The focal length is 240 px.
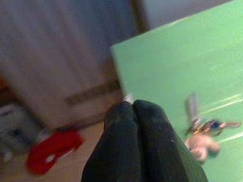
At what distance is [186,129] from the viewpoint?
0.368 m

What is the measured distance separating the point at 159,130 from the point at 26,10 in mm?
716

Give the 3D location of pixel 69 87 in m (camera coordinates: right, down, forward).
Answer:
(-0.187, -0.012, 0.880)

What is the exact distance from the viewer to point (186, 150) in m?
0.071

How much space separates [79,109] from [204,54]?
0.593 metres

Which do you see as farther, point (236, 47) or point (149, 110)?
point (236, 47)

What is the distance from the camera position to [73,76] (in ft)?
2.804

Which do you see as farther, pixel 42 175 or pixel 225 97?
pixel 42 175

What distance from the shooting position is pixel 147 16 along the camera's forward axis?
0.616 meters

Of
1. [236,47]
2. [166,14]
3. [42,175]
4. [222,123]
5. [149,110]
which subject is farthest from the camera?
[42,175]

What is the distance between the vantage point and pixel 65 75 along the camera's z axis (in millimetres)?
845

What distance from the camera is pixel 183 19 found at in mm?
592

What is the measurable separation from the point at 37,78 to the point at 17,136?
0.944 feet

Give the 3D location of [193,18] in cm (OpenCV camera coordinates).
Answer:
(17.1, -17.1, 58.2)

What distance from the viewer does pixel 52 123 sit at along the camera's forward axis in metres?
0.974

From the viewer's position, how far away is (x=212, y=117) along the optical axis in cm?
37.2

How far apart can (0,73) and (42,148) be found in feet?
1.175
